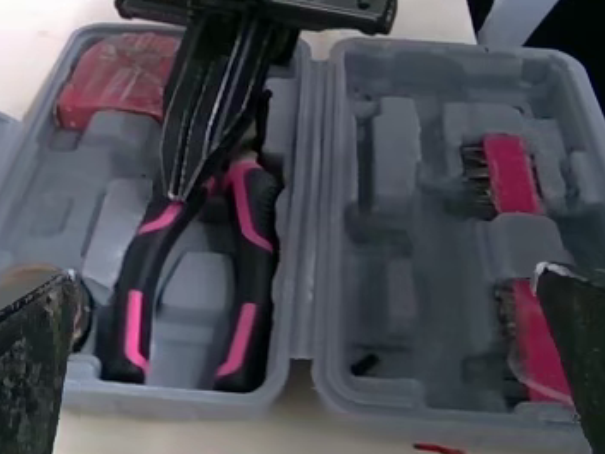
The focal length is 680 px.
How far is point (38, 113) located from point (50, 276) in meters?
0.201

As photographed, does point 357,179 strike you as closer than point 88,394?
No

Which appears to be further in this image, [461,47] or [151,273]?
[461,47]

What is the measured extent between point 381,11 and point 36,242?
14.7 cm

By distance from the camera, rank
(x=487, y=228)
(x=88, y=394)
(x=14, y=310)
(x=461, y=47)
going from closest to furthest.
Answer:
(x=14, y=310) → (x=88, y=394) → (x=487, y=228) → (x=461, y=47)

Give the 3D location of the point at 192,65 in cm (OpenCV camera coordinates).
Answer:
(-4.0, -5.9, 24.3)

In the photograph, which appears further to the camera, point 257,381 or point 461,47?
point 461,47

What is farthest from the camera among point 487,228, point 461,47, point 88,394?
point 461,47

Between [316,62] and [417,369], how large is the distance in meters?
0.148

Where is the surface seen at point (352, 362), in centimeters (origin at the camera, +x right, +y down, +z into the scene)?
(1.6, 4.3, 21.7)

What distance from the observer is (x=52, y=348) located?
0.289 ft

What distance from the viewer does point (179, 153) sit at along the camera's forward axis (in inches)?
9.55

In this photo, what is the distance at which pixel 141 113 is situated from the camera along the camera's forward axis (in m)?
0.274

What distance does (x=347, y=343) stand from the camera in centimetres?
22.2

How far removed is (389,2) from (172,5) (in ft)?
0.286

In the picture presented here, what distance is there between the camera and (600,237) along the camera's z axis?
0.255 metres

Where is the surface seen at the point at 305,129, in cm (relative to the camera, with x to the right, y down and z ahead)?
(0.1, -3.9, 27.2)

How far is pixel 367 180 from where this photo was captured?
264mm

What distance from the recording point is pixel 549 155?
278 millimetres

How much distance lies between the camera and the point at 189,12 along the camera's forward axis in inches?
9.85

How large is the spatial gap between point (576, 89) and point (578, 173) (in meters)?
0.051

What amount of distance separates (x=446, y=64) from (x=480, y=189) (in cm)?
7.6

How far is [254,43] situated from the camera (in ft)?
0.800
